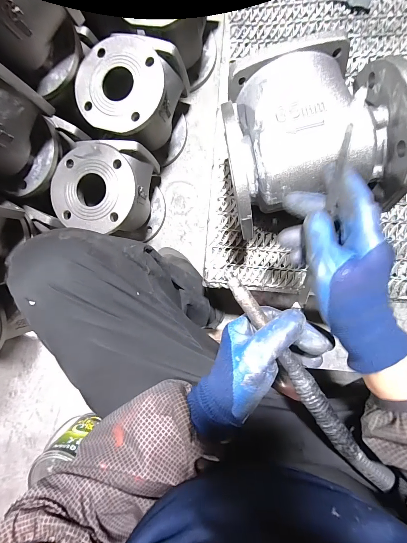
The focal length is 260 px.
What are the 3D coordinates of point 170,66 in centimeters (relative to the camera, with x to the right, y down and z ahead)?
(-6.7, -41.1, 51.5)

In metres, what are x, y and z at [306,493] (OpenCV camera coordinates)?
(0.080, 0.172, 0.199)

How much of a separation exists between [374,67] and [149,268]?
0.356m

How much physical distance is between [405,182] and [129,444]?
15.62 inches

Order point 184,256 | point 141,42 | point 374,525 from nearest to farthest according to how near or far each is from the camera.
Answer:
point 374,525, point 141,42, point 184,256

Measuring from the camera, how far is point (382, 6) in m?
0.409

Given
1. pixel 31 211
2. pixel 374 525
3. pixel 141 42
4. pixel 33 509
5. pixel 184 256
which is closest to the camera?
pixel 374 525

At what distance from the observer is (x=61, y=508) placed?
22.7 cm

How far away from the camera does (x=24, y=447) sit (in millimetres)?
790

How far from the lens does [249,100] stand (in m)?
0.328

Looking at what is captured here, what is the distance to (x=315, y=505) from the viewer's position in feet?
0.626

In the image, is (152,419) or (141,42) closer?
(152,419)

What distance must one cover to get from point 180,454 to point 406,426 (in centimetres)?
19.5

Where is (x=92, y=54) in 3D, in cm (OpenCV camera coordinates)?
(-21.1, -41.1, 48.8)

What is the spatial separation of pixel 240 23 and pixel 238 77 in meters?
0.223

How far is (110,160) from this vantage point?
1.629ft

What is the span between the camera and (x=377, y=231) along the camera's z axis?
216 millimetres

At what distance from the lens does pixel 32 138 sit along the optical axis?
488 mm

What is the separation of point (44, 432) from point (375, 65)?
110.6cm

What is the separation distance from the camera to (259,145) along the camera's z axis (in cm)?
30.7

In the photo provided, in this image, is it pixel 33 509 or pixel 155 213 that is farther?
pixel 155 213

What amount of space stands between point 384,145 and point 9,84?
1.705 feet

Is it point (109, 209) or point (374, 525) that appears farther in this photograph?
point (109, 209)
